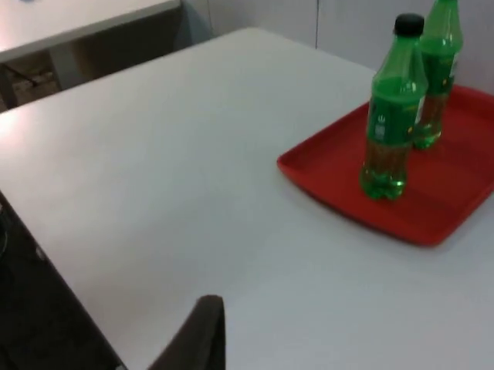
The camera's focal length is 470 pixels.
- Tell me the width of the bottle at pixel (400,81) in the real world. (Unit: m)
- 0.058 m
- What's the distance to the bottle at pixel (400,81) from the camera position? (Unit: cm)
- 52.4 cm
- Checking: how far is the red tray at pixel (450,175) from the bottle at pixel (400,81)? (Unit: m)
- 0.203 m
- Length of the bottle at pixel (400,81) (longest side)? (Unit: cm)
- 23.3 cm
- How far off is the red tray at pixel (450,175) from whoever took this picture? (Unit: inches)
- 26.0 in
